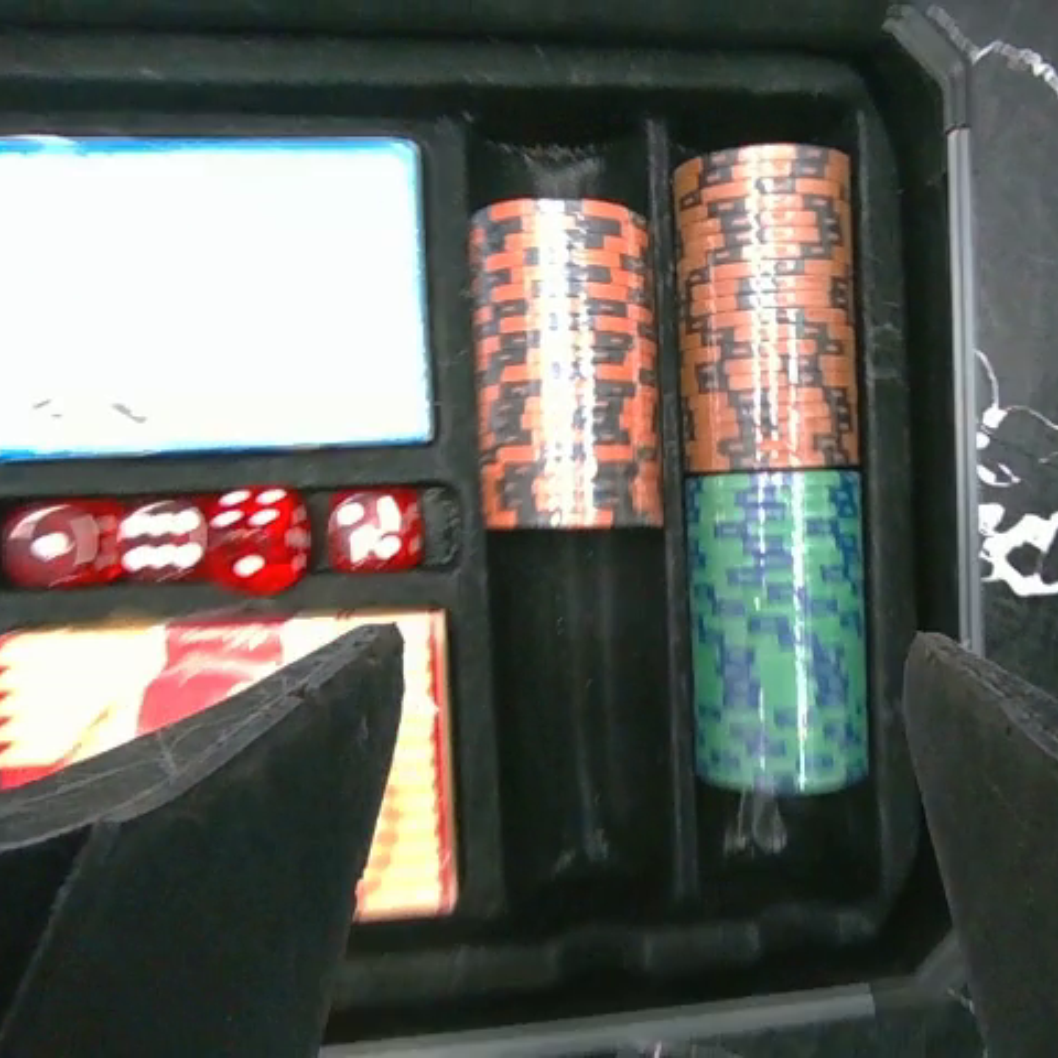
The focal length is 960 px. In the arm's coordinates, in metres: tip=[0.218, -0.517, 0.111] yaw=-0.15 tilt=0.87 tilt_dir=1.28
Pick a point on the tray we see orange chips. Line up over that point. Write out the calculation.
Tray we see orange chips: at (565, 364)
Where the gripper would land: (595, 605)
Offset right in the image ≈ -0.010 m
Offset up in the image ≈ 0.052 m
Image right, in the arm's axes = (cos(yaw), sin(yaw)) = (cos(-0.15), sin(-0.15)) = (0.989, -0.149)
Image up, in the arm's axes = (-sin(yaw), cos(yaw)) = (0.149, 0.989)
Move = offset right * image right + offset up * image up = -0.010 * (0.989, -0.149) + 0.052 * (0.149, 0.989) = (-0.002, 0.053) m
Goal = tip + move = (0.218, -0.517) + (-0.002, 0.053) = (0.216, -0.464) m
Distance to move = sqrt((-0.002)^2 + 0.053^2) = 0.053 m
Lined up to begin with (within 0.02 m)? 0.053 >= 0.02, so no
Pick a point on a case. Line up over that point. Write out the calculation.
Case: at (607, 940)
Where the gripper would land: (595, 605)
Offset right in the image ≈ 0.000 m
Offset up in the image ≈ -0.070 m
Image right, in the arm's axes = (cos(yaw), sin(yaw)) = (cos(-0.15), sin(-0.15)) = (0.989, -0.149)
Image up, in the arm's axes = (-sin(yaw), cos(yaw)) = (0.149, 0.989)
Move = offset right * image right + offset up * image up = 0.000 * (0.989, -0.149) + (-0.070) * (0.149, 0.989) = (-0.010, -0.069) m
Goal = tip + move = (0.218, -0.517) + (-0.010, -0.069) = (0.208, -0.586) m
Distance to move = sqrt((-0.010)^2 + (-0.069)^2) = 0.070 m
Lined up to begin with (within 0.02 m)? 0.070 >= 0.02, so no
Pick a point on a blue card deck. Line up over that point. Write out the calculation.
Blue card deck: at (188, 296)
Where the gripper would land: (595, 605)
Offset right in the image ≈ -0.088 m
Offset up in the image ≈ 0.067 m
Image right, in the arm's axes = (cos(yaw), sin(yaw)) = (cos(-0.15), sin(-0.15)) = (0.989, -0.149)
Image up, in the arm's axes = (-sin(yaw), cos(yaw)) = (0.149, 0.989)
Move = offset right * image right + offset up * image up = -0.088 * (0.989, -0.149) + 0.067 * (0.149, 0.989) = (-0.077, 0.079) m
Goal = tip + move = (0.218, -0.517) + (-0.077, 0.079) = (0.141, -0.438) m
Distance to move = sqrt((-0.077)^2 + 0.079^2) = 0.110 m
Lined up to begin with (within 0.02 m)? 0.110 >= 0.02, so no
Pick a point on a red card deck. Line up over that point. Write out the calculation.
Red card deck: at (166, 675)
Where the gripper would land: (595, 605)
Offset right in the image ≈ -0.091 m
Offset up in the image ≈ -0.012 m
Image right, in the arm's axes = (cos(yaw), sin(yaw)) = (cos(-0.15), sin(-0.15)) = (0.989, -0.149)
Image up, in the arm's axes = (-sin(yaw), cos(yaw)) = (0.149, 0.989)
Move = offset right * image right + offset up * image up = -0.091 * (0.989, -0.149) + (-0.012) * (0.149, 0.989) = (-0.092, 0.002) m
Goal = tip + move = (0.218, -0.517) + (-0.092, 0.002) = (0.126, -0.515) m
Distance to move = sqrt((-0.092)^2 + 0.002^2) = 0.092 m
Lined up to begin with (within 0.02 m)? 0.092 >= 0.02, so no
